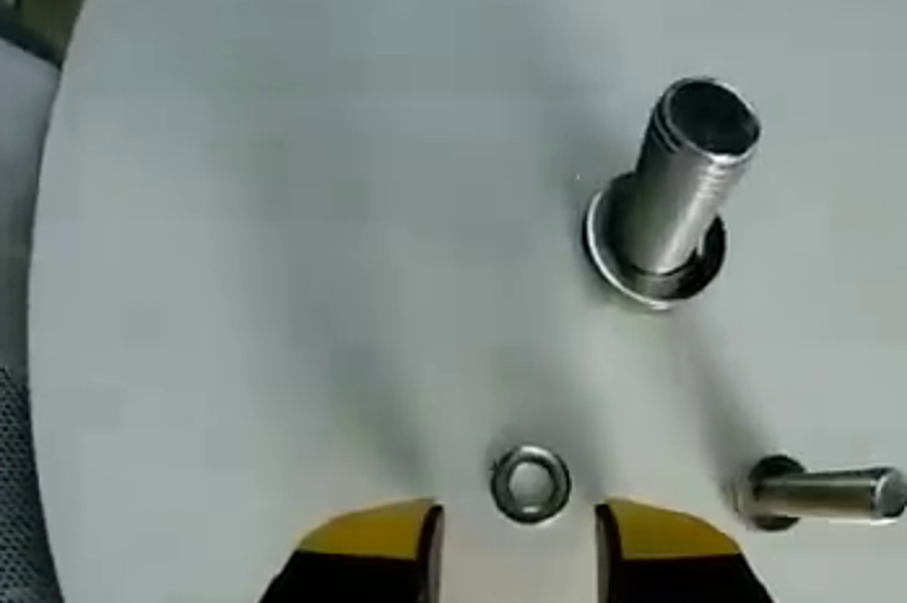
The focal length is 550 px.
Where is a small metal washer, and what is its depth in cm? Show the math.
Pixel: (528, 482)
Opposite edges: (489, 484), (570, 484)
Size in pixels = 570 − 489 = 81 px
Real size ≈ 2.0 cm
Distance from the camera = focal length × real size / size in pixels = 550 × 2.0 / 81 = 13.6 cm
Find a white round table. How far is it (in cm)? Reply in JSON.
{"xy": [274, 107], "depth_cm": 17.3}
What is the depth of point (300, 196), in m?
0.160
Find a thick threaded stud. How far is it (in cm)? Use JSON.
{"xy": [671, 191], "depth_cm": 9.8}
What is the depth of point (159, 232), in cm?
15.8
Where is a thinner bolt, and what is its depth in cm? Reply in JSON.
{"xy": [827, 492], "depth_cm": 8.1}
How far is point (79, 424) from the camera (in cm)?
13.5
